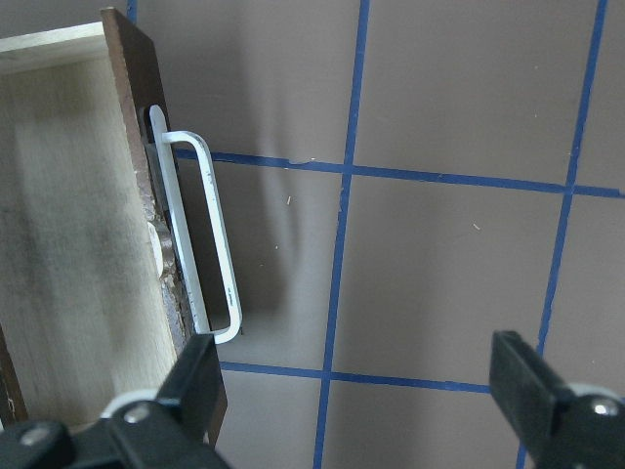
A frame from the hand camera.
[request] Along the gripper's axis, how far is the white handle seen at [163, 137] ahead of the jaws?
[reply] Looks like 18.9 centimetres.
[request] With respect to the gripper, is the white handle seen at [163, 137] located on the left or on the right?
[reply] Left, no doubt.
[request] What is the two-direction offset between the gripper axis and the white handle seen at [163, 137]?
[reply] It's 13.0 centimetres left and 7.0 centimetres up.
